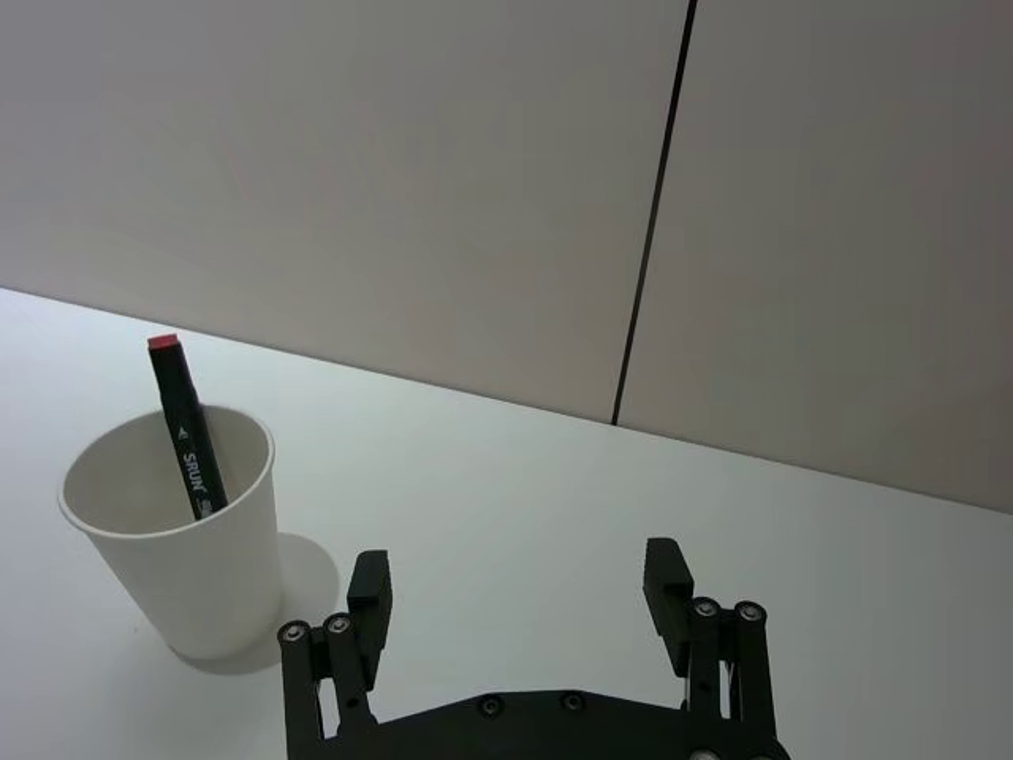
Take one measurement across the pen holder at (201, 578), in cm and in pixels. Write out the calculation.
True size ≈ 12.7 cm
Opposite edges: (126, 423), (278, 612)
Apparent size = √((278 − 126)² + (612 − 423)²) = 243 px
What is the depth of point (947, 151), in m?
0.330
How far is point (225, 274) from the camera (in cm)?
53.9
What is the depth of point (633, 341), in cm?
45.5
